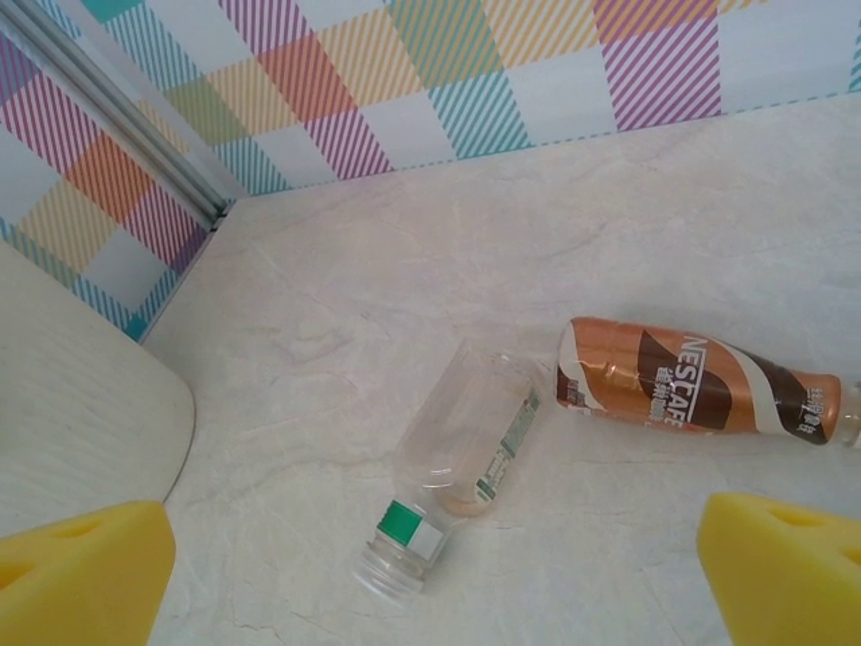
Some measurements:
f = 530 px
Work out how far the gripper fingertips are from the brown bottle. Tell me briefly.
Roughly 22.4 cm.
